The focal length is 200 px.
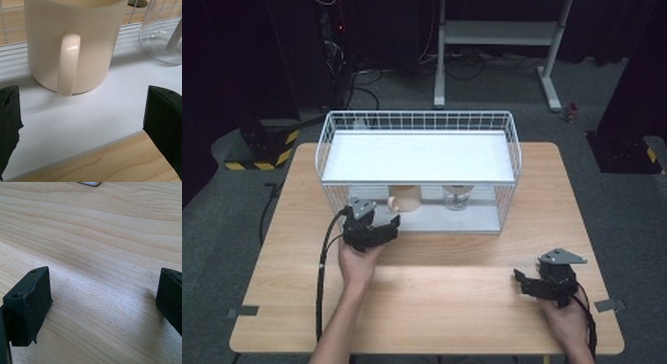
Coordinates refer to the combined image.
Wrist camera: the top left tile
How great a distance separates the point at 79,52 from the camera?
0.507 ft

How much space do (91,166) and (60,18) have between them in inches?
4.81

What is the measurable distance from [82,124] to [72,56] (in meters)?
0.073

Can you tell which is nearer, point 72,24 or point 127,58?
point 72,24

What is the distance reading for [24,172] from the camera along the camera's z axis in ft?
0.473

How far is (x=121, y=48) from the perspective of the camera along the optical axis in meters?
0.259

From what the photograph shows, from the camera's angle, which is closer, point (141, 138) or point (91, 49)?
point (91, 49)

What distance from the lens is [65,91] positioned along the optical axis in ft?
0.488

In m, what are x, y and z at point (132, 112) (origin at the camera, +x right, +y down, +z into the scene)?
(0.039, 0.020, 0.199)

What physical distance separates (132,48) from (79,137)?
14.5cm

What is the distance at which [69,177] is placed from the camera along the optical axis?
164mm

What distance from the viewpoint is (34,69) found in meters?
0.183

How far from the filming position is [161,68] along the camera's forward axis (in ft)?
0.816

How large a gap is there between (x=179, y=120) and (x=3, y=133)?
66 millimetres

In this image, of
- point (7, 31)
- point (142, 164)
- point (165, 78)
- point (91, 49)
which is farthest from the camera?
point (7, 31)

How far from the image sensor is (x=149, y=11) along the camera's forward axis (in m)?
0.233

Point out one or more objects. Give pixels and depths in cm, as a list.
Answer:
- cream mug [75, 32]: 14.0 cm

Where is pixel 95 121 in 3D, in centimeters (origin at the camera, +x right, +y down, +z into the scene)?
(0.4, 2.8, 18.4)
